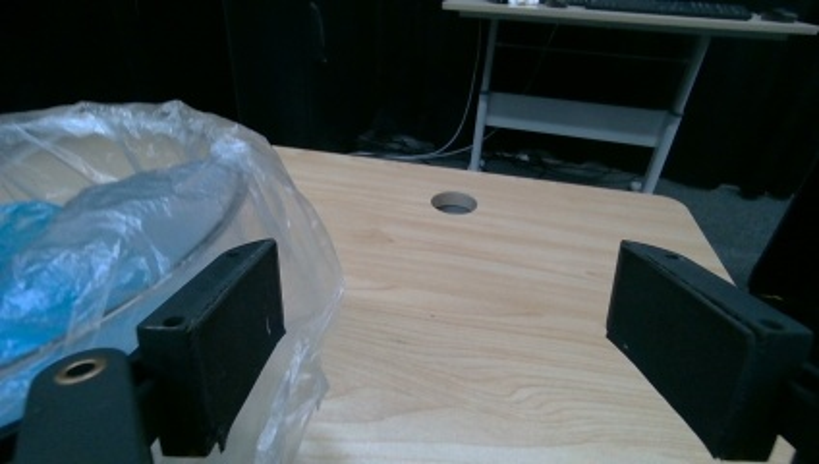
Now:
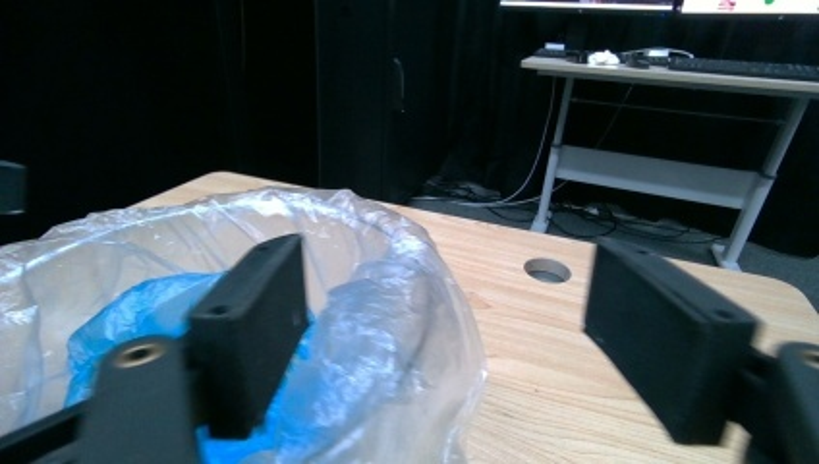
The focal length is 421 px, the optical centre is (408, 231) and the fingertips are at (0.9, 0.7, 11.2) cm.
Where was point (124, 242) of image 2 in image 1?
out of view
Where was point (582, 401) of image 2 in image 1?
[477, 321]
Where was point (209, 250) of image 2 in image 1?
[9, 178]
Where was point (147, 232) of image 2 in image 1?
out of view
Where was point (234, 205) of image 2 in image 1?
[36, 125]
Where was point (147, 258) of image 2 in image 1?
out of view
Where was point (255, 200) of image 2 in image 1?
[64, 117]
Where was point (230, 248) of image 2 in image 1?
[39, 176]
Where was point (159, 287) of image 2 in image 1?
out of view
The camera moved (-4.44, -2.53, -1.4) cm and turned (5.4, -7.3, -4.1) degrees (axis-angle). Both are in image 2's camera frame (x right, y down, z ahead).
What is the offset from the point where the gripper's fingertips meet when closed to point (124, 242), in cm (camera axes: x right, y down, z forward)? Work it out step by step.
Match in image 1: out of view, so can't triangulate
Depth by eye ≈ 19.9 cm
Right of the camera ≈ -13.6 cm
Down from the camera ≈ 0.5 cm
From the fingertips = (right, down, depth) - fingertips = (-13.6, 0.5, 19.9) - (0.9, 0.7, 11.2) = (-14.5, -0.2, 8.7) cm
Between the fingers? no
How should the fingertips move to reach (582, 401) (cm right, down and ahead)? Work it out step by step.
Match in image 1: (477, 321)
Lens distortion: small
With the camera's turn undone = (477, 321) rotated by (-5.4, 7.3, 4.1) degrees = (528, 374)
Disparity in x = 528 - 582 = -54 px
Pixels from centre = 528 - 408 = 120 px
Depth = (focal length · move right - pixels from centre · move ahead) / disparity = (421 · (-4.44) - 120 · (-1.4)) / (-54) = (-1869.24 - (-168)) / (-54) = -1701.24 / (-54) = 31.5 cm
Right of the camera = (x - centre x) · depth / focal length = (582 - 408) · 31.5 / 421 = 13.0 cm
Down from the camera = (y - centre y) · depth / focal length = (401 - 231) · 31.5 / 421 = 12.7 cm
From the fingertips = (right, down, depth) - fingertips = (13.0, 12.7, 31.5) - (0.9, 0.7, 11.2) = (12.1, 12.0, 20.3) cm
Between the fingers? no
